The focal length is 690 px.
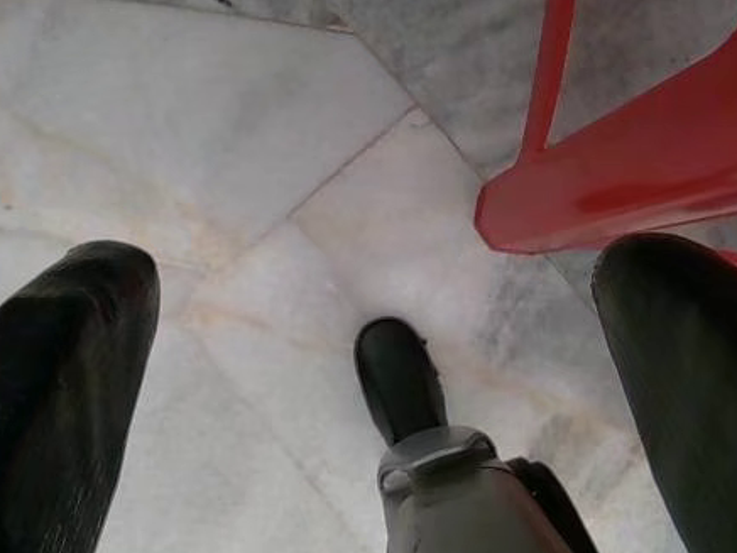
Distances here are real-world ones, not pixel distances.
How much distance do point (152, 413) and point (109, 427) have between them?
61.7cm

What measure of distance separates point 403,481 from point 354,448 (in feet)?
0.943

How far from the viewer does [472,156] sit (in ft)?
2.179

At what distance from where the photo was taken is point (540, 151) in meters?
0.542

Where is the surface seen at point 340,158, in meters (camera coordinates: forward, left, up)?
(0.661, 0.027, 0.114)

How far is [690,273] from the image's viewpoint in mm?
87

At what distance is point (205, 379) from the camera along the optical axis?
0.664 m

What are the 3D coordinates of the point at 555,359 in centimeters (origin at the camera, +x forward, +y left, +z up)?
(67.4, -17.7, -7.8)

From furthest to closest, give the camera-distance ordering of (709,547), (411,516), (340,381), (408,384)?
(340,381) → (408,384) → (411,516) → (709,547)

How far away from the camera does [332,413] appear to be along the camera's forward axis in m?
0.669

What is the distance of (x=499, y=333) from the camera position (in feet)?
2.204

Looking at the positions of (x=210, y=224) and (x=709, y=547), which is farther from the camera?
(x=210, y=224)

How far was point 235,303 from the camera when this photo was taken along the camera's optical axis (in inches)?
26.11

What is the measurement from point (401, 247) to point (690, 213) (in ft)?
1.083

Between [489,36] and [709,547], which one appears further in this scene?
[489,36]

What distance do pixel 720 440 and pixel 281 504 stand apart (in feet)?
2.084

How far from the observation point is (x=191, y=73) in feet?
2.146

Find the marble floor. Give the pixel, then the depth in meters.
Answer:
(125, 112), 0.654 meters
